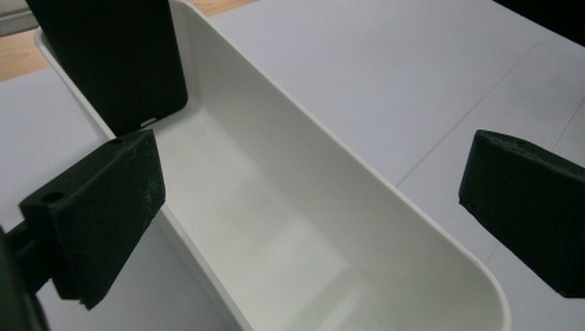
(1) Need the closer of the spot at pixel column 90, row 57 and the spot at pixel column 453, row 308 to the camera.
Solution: the spot at pixel column 453, row 308
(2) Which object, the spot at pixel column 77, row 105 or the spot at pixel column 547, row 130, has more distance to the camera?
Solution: the spot at pixel column 547, row 130
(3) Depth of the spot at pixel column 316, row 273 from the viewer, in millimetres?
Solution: approx. 212 millimetres
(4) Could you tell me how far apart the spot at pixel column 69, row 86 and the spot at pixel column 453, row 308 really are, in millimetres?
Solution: approx. 228 millimetres
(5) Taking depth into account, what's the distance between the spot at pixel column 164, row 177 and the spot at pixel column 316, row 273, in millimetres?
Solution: approx. 138 millimetres
